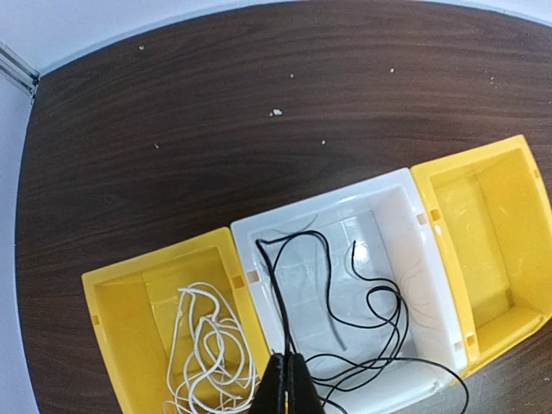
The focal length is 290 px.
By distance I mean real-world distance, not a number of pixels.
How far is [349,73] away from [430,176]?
16.5cm

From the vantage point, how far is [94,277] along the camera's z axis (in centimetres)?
17.3

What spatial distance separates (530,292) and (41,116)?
622 mm

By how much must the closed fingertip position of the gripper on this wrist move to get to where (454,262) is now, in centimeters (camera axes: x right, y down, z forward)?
(10.8, -2.3, 6.9)

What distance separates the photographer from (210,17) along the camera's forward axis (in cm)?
30.7

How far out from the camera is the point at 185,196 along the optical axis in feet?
0.86

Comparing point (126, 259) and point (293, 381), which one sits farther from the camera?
point (126, 259)

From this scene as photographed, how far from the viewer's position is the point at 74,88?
30.2cm

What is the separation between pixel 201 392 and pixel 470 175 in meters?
0.33

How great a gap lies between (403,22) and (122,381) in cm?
46.7

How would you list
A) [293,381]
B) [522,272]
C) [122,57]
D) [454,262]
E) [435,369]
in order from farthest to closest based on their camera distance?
[122,57] > [522,272] > [435,369] > [454,262] > [293,381]

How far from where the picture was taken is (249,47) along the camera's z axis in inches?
11.51

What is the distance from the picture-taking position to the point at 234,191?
0.26m

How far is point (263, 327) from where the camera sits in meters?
0.16

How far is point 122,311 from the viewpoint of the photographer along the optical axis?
7.63 inches

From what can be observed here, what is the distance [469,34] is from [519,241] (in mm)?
285

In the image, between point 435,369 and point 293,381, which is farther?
point 435,369

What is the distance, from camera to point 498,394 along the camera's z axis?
208mm

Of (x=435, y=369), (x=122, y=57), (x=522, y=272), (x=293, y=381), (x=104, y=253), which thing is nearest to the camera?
(x=293, y=381)

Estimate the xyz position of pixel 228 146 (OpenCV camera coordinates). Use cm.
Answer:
(-5.2, -6.6, 27.0)

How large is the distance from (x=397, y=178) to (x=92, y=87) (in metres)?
0.37

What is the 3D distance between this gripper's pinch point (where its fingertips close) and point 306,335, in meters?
0.15

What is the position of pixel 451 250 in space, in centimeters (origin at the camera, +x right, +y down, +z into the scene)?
(10.8, 2.3, 16.4)

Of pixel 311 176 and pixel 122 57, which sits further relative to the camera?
pixel 122 57

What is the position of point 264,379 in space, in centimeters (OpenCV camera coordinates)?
(-0.5, 4.7, 7.4)

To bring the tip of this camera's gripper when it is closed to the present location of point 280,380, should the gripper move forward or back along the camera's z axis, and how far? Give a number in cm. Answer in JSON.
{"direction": "back", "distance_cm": 2.0}

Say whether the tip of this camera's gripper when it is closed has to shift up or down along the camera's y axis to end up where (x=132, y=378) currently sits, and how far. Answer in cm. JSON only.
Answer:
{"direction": "down", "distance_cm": 6.7}
